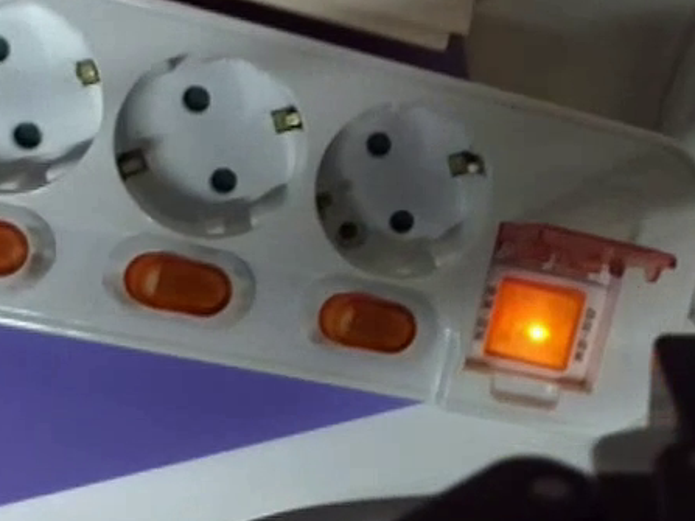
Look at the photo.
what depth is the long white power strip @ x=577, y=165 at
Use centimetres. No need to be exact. 26
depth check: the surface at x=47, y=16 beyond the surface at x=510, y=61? Nope
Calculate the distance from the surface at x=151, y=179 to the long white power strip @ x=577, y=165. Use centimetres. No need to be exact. 10
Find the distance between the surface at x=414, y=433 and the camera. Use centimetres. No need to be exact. 31
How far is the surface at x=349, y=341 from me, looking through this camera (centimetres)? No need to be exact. 26
